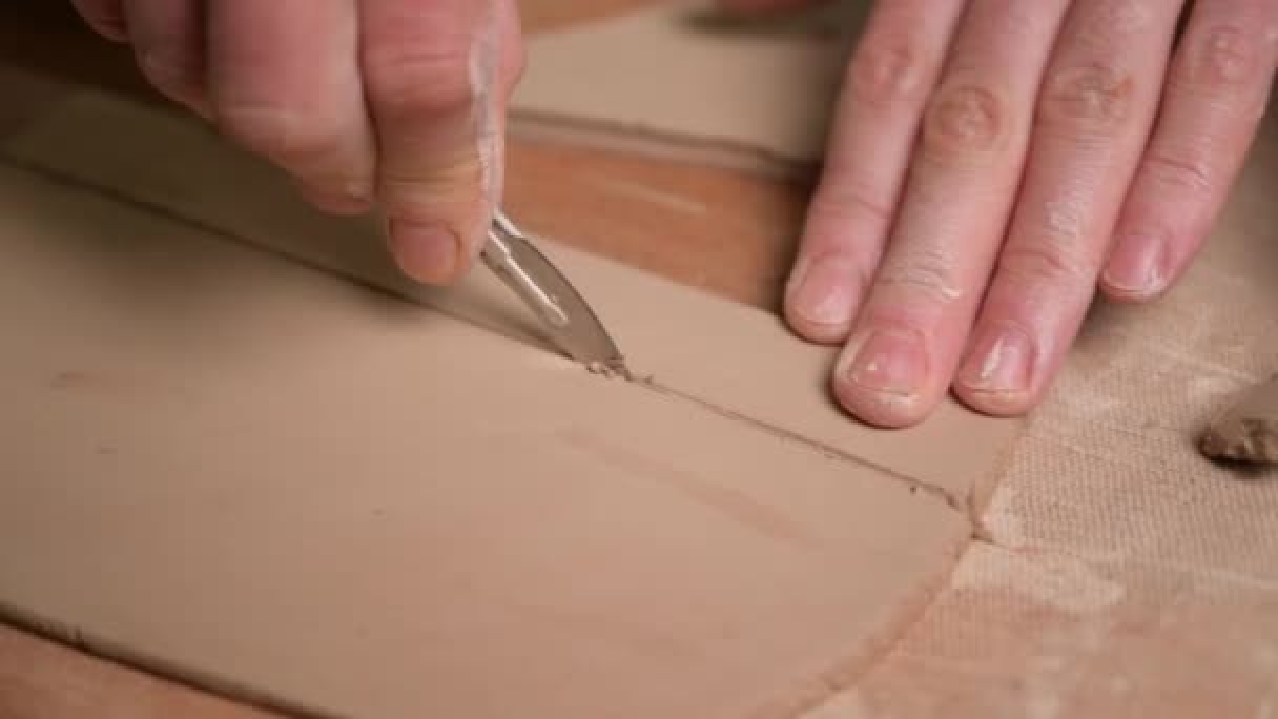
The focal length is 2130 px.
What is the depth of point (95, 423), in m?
0.29
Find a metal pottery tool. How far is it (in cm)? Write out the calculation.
Location: (549, 297)
Endpoints: (490, 230), (623, 373)
Size in pixels = √((623 − 490)² + (373 − 230)²) = 195 px
Physical size ≈ 2.7 cm
Distance = focal length × physical size ÷ size in pixels = 2130 × 2.7 ÷ 195 = 29.5 cm
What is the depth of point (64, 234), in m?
0.32
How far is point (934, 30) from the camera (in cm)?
33.0
